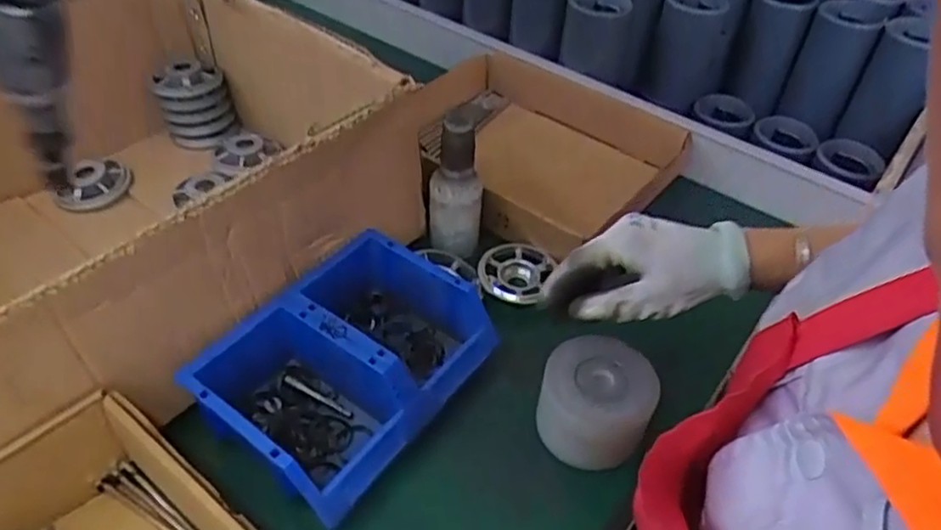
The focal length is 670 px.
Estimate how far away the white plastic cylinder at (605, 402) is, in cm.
53.6
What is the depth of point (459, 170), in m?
0.61
